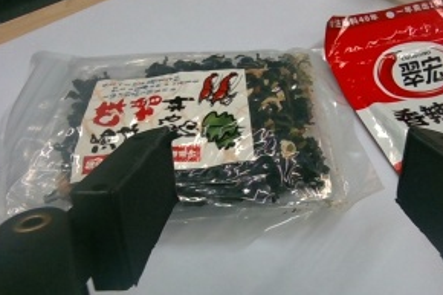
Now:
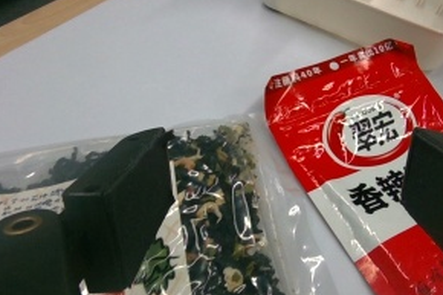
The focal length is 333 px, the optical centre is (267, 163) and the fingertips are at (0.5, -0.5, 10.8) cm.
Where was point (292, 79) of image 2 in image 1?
[351, 22]
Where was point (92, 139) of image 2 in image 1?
[179, 53]
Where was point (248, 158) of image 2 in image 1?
[306, 77]
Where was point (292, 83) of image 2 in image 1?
[350, 25]
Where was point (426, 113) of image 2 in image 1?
out of view
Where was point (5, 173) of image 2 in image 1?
[113, 68]
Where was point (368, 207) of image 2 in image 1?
[410, 123]
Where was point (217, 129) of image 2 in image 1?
[282, 55]
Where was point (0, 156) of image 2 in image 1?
[109, 58]
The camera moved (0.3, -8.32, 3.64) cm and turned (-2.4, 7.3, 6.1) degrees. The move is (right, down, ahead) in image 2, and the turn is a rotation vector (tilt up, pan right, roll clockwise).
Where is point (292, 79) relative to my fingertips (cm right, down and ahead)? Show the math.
Same point in image 1: (351, 22)
Lens distortion: small
Corrected for the turn = (351, 22) rotated by (2.4, -7.3, -6.1) degrees = (292, 2)
Shift in y = 2 - 79 = -77 px
Pixels from centre = 2 - 163 = -161 px
Depth = (focal length * move down - pixels from centre * move ahead) / shift = (333 * (-8.32) - (-161) * 3.64) / (-77) = (-2770.56 - (-586.04)) / (-77) = -2184.52 / (-77) = 28.4 cm
Right of the camera = (x - centre x) * depth / focal length = (292 - 267) * 28.4 / 333 = 2.1 cm
Down from the camera = (y - centre y) * depth / focal length = (79 - 163) * 28.4 / 333 = -7.2 cm
From the fingertips = (right, down, depth) - fingertips = (2.1, -7.2, 28.4) - (0.5, -0.5, 10.8) = (1.6, -6.7, 17.6) cm
Between the fingers? no
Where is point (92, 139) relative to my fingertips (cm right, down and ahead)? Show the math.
Same point in image 1: (179, 53)
Lens distortion: small
Corrected for the turn = (179, 53) rotated by (2.4, -7.3, -6.1) degrees = (117, 45)
Shift in y = 45 - 139 = -94 px
Pixels from centre = 45 - 163 = -118 px
Depth = (focal length * move down - pixels from centre * move ahead) / shift = (333 * (-8.32) - (-118) * 3.64) / (-94) = (-2770.56 - (-429.52)) / (-94) = -2341.04 / (-94) = 24.9 cm
Right of the camera = (x - centre x) * depth / focal length = (92 - 267) * 24.9 / 333 = -13.1 cm
Down from the camera = (y - centre y) * depth / focal length = (139 - 163) * 24.9 / 333 = -1.8 cm
From the fingertips = (right, down, depth) - fingertips = (-13.1, -1.8, 24.9) - (0.5, -0.5, 10.8) = (-13.6, -1.3, 14.1) cm
Between the fingers? no
